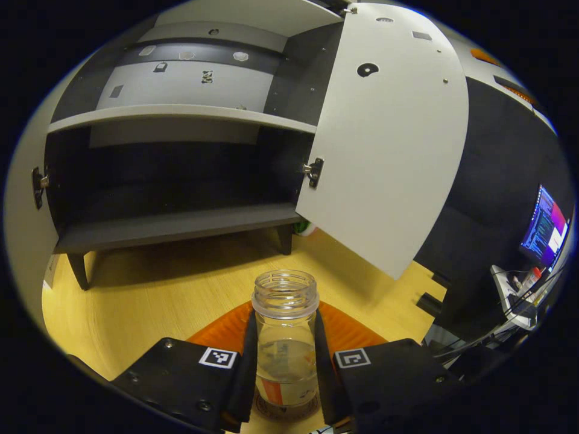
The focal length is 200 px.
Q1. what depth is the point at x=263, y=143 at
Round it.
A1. It's 49 centimeters away.

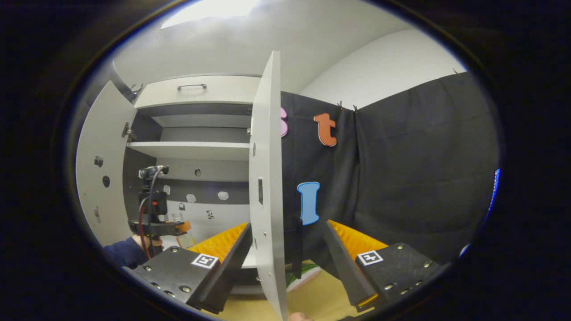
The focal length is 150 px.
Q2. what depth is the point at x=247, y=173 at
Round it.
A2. It's 67 centimeters away.

